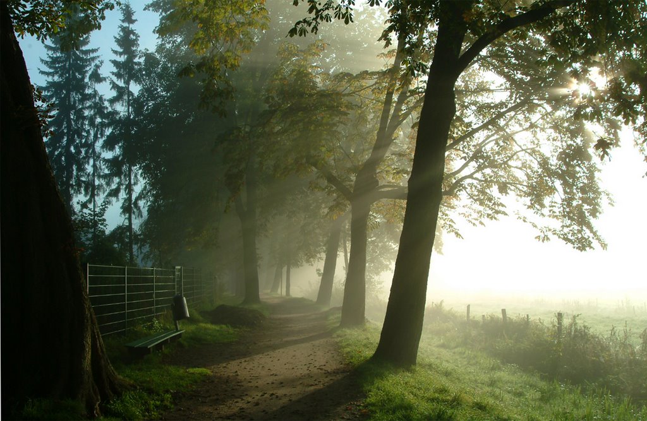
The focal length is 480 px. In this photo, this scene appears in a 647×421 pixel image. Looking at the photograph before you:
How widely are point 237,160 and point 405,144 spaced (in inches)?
477

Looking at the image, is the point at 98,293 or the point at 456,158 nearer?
the point at 98,293

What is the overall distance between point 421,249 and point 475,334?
11520 mm

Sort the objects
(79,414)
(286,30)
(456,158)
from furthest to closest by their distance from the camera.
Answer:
(286,30), (456,158), (79,414)

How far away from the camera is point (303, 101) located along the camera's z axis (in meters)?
15.4

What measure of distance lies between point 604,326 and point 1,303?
971 inches

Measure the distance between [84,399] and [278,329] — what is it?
1232cm

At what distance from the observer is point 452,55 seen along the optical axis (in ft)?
33.2

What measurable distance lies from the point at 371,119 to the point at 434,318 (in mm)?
11992

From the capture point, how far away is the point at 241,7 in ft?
35.2

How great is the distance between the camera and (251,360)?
37.2ft

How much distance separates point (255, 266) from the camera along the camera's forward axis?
26578mm

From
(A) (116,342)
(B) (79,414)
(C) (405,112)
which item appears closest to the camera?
(B) (79,414)

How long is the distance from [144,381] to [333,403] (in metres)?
3.02

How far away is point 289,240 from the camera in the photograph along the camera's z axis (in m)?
37.1

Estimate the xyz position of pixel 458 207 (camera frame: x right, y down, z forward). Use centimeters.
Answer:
(616, -14, 2212)

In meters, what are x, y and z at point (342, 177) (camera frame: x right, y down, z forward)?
(0.75, -1.31, 18.89)

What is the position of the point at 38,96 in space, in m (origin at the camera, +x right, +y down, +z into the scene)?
(-4.21, -1.69, 7.14)

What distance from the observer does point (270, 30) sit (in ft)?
87.0

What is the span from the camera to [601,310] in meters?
29.8

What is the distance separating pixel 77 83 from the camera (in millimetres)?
38250

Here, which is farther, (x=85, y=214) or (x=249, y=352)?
(x=85, y=214)
